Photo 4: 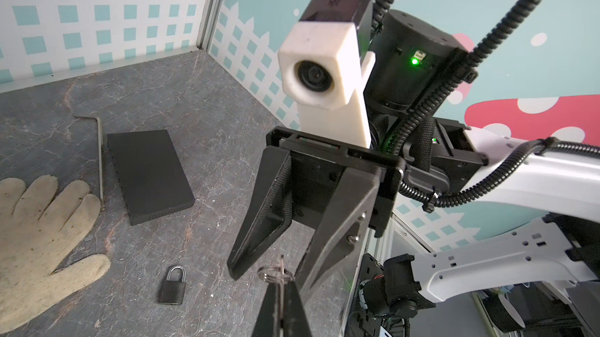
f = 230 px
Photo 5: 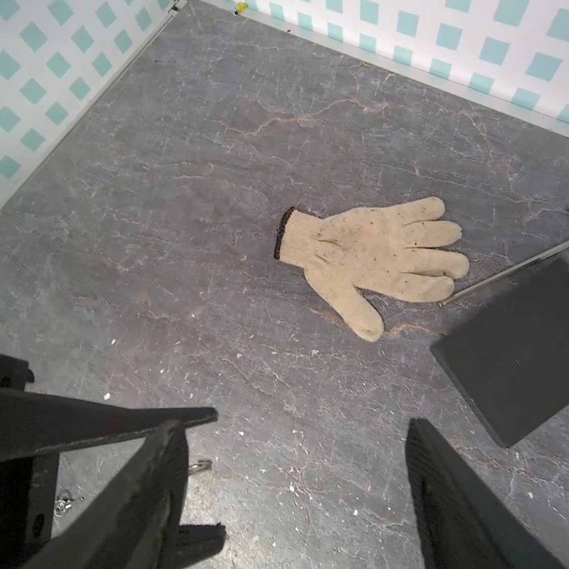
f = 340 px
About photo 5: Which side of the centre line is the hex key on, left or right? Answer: Right
